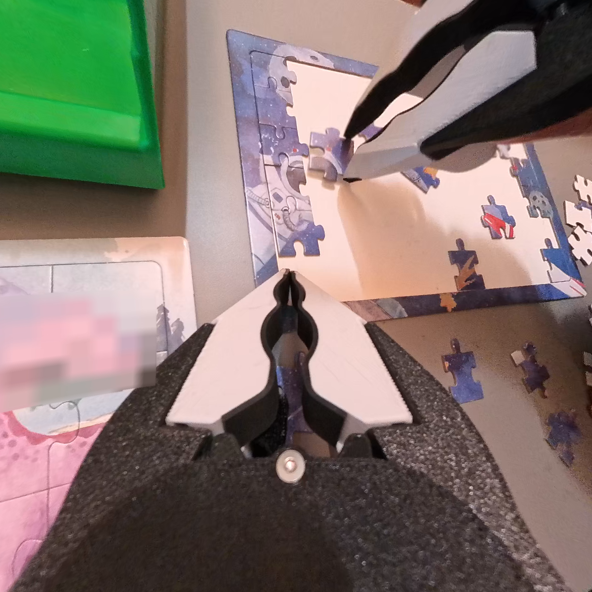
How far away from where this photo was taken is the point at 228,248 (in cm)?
14.9

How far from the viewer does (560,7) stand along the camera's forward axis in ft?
0.264

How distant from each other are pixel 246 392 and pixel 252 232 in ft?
0.355

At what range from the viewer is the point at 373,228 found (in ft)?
0.602

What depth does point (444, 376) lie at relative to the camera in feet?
0.566

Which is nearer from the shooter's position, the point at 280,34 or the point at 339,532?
the point at 339,532

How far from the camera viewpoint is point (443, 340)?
17.9 centimetres

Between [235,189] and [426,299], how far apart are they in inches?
5.83

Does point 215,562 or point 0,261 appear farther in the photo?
point 0,261

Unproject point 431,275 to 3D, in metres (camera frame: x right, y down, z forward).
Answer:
(0.100, -0.014, 0.189)

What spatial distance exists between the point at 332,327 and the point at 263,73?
0.197 meters

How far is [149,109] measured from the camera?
86 mm

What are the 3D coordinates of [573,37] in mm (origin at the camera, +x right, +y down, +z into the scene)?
(80, -74, 75)

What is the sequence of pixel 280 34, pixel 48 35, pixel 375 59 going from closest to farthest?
pixel 48 35 → pixel 280 34 → pixel 375 59

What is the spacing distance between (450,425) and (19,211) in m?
0.192

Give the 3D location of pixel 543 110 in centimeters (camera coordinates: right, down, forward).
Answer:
(7.8, -5.8, 8.2)

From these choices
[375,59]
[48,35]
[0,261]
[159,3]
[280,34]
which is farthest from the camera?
[375,59]

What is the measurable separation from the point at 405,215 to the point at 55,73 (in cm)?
22.7

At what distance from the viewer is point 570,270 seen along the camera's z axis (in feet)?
0.782

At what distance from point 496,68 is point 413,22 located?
0.210 feet

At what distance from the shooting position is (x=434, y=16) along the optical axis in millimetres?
117

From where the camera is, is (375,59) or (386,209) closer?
(386,209)

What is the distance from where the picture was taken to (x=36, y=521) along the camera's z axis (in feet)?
0.320
